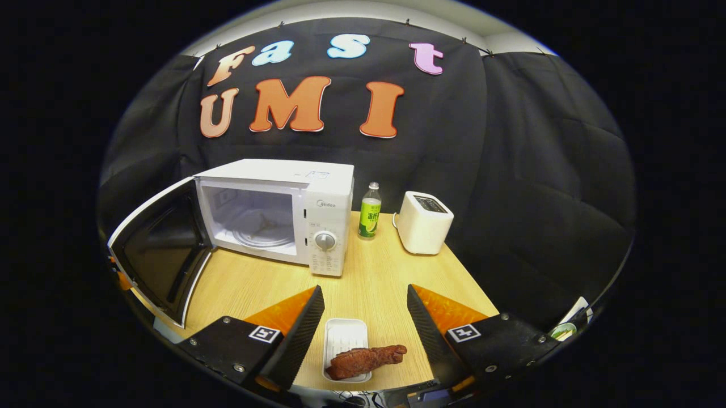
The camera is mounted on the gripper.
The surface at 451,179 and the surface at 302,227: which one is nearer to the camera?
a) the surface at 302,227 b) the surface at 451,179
a
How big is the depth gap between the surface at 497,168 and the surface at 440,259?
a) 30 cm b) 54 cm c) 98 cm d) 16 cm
d
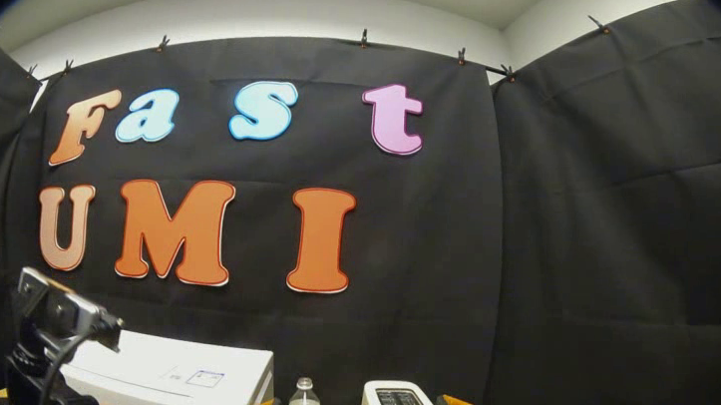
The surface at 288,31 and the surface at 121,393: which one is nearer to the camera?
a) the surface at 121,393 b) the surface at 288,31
a
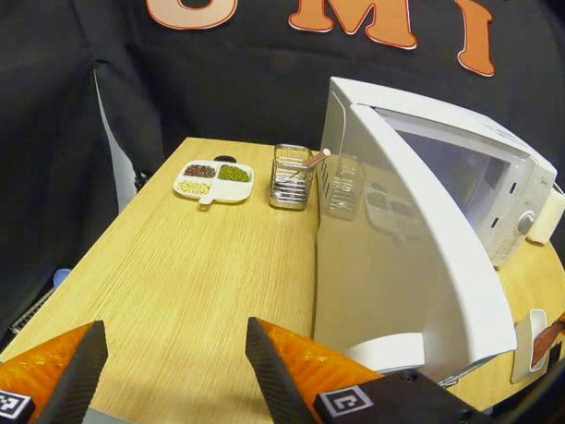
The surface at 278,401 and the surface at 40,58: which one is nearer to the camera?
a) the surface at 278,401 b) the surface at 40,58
a
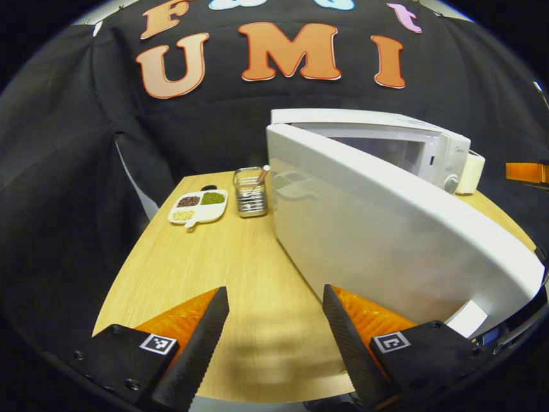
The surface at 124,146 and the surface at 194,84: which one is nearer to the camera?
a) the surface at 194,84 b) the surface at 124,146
a
